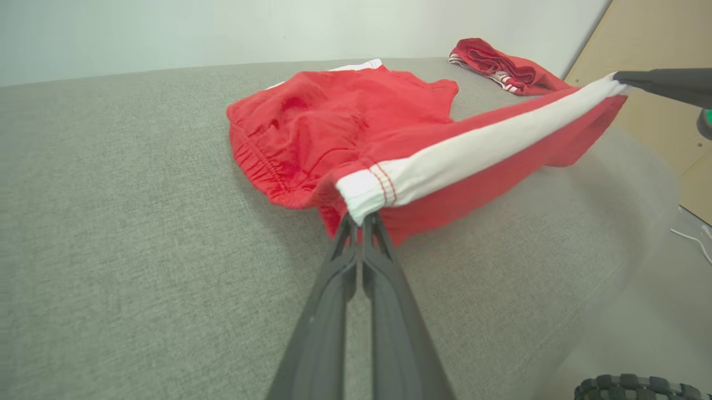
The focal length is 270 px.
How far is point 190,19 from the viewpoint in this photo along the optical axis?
45.9 centimetres

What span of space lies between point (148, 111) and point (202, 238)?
170 mm

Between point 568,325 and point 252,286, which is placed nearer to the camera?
point 252,286

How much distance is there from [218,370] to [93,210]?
0.444 ft

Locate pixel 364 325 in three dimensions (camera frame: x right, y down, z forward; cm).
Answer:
(0.5, 6.8, 16.2)

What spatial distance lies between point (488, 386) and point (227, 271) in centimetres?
17.0

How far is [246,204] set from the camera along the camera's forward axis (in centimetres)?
19.8

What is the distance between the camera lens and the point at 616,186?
328 mm

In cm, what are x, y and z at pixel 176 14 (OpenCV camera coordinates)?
(-30.6, -33.7, 44.5)

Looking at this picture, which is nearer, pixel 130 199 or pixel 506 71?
pixel 130 199

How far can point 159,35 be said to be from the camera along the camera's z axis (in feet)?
1.480

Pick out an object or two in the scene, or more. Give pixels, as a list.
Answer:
- wooden floor (656, 66)
- white cable (686, 235)

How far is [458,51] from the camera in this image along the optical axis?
0.515 metres

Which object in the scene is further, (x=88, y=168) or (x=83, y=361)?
(x=88, y=168)

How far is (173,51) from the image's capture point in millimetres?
476

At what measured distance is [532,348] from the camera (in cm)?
17.6

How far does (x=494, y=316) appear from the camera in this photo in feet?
0.607

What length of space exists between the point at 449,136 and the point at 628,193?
0.367 meters
